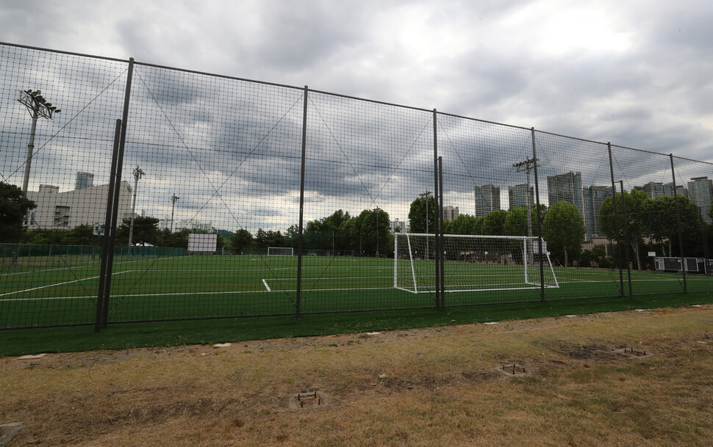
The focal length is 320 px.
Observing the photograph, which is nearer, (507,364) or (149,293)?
(507,364)

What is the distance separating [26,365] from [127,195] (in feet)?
11.5

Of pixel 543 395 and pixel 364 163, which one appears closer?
pixel 543 395

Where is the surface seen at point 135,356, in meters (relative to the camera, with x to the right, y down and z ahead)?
(-2.85, 1.72, 4.11)

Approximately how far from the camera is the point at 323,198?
6.45 m

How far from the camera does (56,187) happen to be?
541cm

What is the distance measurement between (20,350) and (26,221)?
2024 millimetres

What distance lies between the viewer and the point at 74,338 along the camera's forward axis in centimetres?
479

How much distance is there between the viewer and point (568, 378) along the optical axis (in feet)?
11.3

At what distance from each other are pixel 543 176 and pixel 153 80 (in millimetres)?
9370

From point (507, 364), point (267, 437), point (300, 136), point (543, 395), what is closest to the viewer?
point (267, 437)

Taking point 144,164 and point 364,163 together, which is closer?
point 144,164

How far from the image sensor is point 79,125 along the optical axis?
17.4 ft

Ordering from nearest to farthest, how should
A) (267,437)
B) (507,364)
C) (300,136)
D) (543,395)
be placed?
(267,437) → (543,395) → (507,364) → (300,136)

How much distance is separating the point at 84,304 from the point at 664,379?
35.3ft

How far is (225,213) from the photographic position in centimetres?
568

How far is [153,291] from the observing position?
10078 mm

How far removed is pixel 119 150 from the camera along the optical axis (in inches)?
214

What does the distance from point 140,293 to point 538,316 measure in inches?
432

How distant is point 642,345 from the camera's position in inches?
190

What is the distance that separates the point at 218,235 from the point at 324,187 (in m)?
2.21

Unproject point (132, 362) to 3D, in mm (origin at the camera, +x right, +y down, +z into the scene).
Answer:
(-2738, 1700, 3896)

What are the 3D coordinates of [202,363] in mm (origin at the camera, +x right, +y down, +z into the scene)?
(-1870, 1705, 3867)
